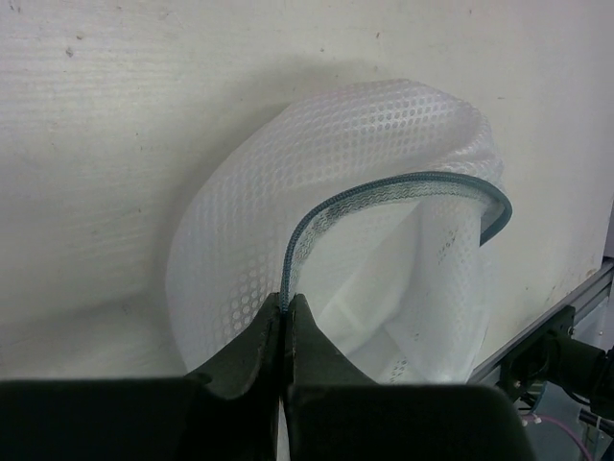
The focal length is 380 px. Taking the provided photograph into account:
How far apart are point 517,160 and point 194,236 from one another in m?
0.327

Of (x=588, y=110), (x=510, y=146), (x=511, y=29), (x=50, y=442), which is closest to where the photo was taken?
(x=50, y=442)

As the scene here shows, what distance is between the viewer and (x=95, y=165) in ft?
0.474

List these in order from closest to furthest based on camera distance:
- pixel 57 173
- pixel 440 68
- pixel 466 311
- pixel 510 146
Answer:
pixel 57 173
pixel 466 311
pixel 440 68
pixel 510 146

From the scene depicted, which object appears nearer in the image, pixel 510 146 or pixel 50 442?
pixel 50 442

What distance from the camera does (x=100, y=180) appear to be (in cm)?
14.6

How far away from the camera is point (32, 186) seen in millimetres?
134

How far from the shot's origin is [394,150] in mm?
181

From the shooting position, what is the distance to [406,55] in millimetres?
237

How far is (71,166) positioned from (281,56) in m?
0.107

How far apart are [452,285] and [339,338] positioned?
7.7cm

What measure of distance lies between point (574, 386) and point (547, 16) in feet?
1.311

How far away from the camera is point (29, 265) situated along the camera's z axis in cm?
13.8

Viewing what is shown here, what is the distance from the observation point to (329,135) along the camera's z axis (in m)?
0.174

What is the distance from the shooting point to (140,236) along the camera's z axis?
160 mm

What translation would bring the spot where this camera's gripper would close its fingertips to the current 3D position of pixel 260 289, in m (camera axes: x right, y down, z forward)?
(-0.014, -0.001, 0.010)

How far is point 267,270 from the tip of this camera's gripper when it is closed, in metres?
0.017

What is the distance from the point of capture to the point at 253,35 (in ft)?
0.566

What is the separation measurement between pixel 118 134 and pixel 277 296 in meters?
0.090

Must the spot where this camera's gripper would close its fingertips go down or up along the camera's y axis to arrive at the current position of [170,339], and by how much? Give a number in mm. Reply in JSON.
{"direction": "down", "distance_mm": 26}

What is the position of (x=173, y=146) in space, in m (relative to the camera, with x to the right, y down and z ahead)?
(-0.061, -0.038, 0.161)

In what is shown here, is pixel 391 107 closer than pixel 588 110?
Yes

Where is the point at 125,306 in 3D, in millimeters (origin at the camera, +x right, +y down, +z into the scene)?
(-82, 32, 162)

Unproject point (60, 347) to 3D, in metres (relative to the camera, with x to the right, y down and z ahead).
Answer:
(-0.102, 0.046, 0.150)

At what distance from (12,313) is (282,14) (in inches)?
6.77

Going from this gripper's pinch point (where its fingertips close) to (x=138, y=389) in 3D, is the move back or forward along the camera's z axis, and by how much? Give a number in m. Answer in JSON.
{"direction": "back", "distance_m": 0.115}

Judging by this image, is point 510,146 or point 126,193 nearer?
point 126,193
